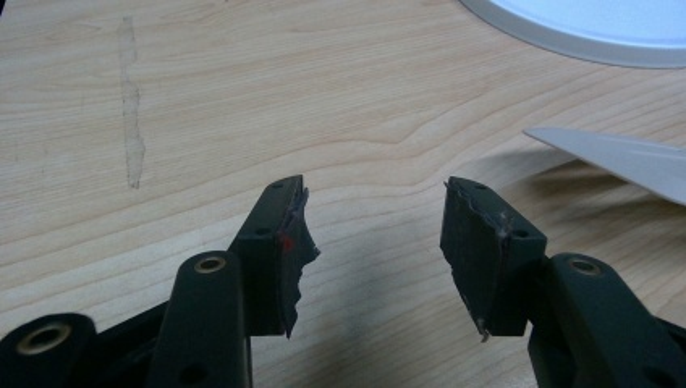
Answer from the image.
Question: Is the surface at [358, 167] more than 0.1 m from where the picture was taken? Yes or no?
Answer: Yes.

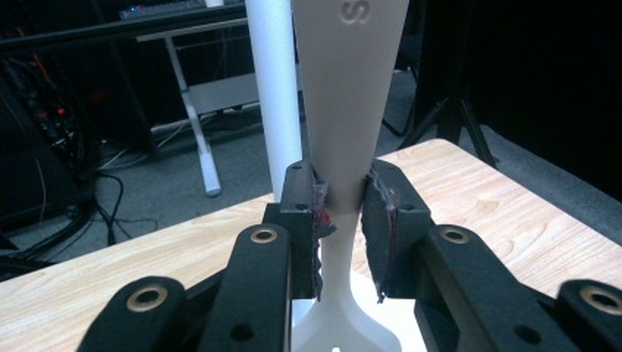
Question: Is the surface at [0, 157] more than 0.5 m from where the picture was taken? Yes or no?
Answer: Yes.

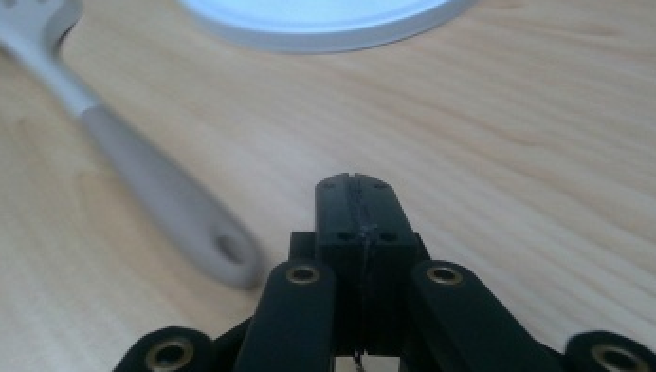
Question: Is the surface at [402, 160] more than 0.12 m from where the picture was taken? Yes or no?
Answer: Yes.

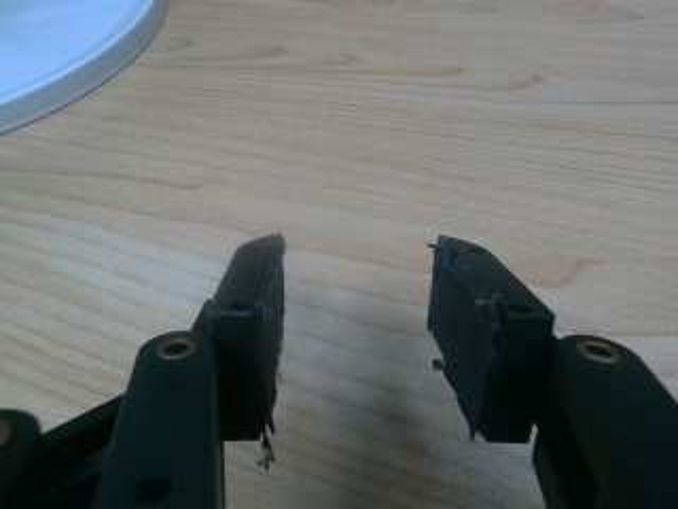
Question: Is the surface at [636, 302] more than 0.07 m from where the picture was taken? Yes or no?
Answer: Yes.

